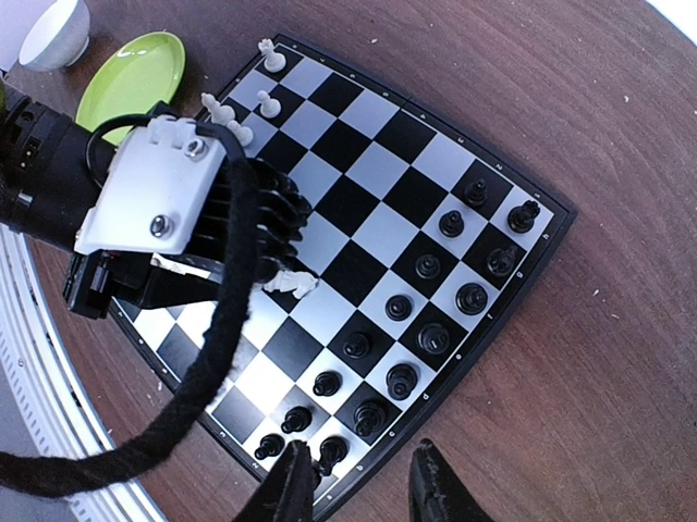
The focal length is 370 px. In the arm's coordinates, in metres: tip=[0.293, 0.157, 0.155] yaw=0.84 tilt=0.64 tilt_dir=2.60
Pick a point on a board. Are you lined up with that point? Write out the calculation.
Board: pixel (381, 165)
Spot straight below the gripper: (388, 391)
Offset right in the picture ≈ 0.000 m
Offset up in the picture ≈ 0.145 m
Picture right, in the arm's axes = (cos(yaw), sin(yaw)) = (cos(0.84), sin(0.84)) = (0.667, 0.745)
Picture up, in the arm's axes = (-sin(yaw), cos(yaw)) = (-0.745, 0.667)
Move = offset right × picture right + offset up × picture up = 0.000 × (0.667, 0.745) + 0.145 × (-0.745, 0.667) = (-0.108, 0.097) m
Target = tip + move = (0.293, 0.157) + (-0.108, 0.097) = (0.185, 0.254) m
Distance to move = √((-0.108)² + 0.097²) = 0.145 m
Lined up (within 0.02 m)? 0.145 ≥ 0.02, so no
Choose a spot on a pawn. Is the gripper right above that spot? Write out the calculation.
Pawn: pixel (269, 109)
Spot straight below the gripper: (388, 391)
Offset right in the picture ≈ -0.080 m
Offset up in the picture ≈ 0.199 m
Picture right, in the arm's axes = (cos(yaw), sin(yaw)) = (cos(0.84), sin(0.84)) = (0.667, 0.745)
Picture up, in the arm's axes = (-sin(yaw), cos(yaw)) = (-0.745, 0.667)
Move = offset right × picture right + offset up × picture up = -0.080 × (0.667, 0.745) + 0.199 × (-0.745, 0.667) = (-0.202, 0.073) m
Target = tip + move = (0.293, 0.157) + (-0.202, 0.073) = (0.091, 0.230) m
Distance to move = √((-0.202)² + 0.073²) = 0.215 m
Lined up (within 0.02 m)? 0.215 ≥ 0.02, so no
